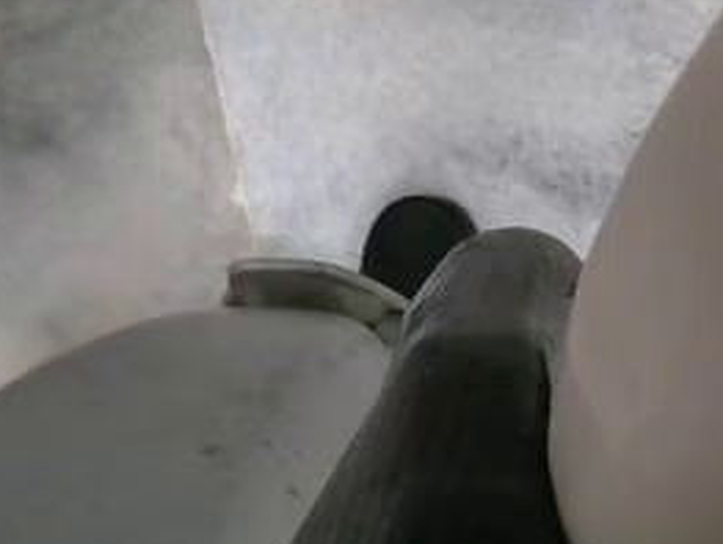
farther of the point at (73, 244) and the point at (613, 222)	The point at (73, 244).
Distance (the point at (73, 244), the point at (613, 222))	658 mm.
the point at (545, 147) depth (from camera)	615 mm.
